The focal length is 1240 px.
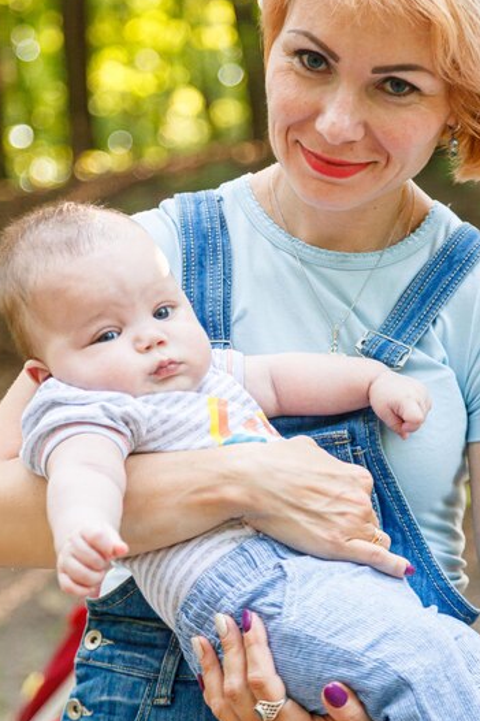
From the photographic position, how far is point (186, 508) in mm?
2060

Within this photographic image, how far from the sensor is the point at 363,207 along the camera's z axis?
2.47 meters

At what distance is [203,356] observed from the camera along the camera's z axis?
217 centimetres

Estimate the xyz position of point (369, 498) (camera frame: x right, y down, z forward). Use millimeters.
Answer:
(228, 242, 2177)

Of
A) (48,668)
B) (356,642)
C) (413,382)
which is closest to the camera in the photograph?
(356,642)

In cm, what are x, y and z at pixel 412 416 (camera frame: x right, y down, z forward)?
(30, 10, 219)

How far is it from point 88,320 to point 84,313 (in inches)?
0.6

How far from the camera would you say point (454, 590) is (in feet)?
7.46

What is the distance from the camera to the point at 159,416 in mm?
2111

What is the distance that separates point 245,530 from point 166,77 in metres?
14.2

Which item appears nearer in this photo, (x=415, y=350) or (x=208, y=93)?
(x=415, y=350)

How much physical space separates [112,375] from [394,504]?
0.59m

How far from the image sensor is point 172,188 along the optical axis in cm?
957

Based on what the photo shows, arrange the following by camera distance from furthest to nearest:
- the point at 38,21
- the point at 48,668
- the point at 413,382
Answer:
the point at 38,21 > the point at 48,668 > the point at 413,382

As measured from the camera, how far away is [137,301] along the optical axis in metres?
2.14

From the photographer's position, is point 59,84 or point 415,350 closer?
point 415,350

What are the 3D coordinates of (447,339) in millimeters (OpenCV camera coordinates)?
(398, -39, 2368)

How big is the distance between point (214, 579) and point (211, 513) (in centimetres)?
12

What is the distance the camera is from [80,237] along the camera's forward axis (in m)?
2.18

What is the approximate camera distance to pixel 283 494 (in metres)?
2.07

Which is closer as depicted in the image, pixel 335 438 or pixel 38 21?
pixel 335 438

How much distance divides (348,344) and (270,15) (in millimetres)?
659

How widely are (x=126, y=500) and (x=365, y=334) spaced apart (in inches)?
23.7
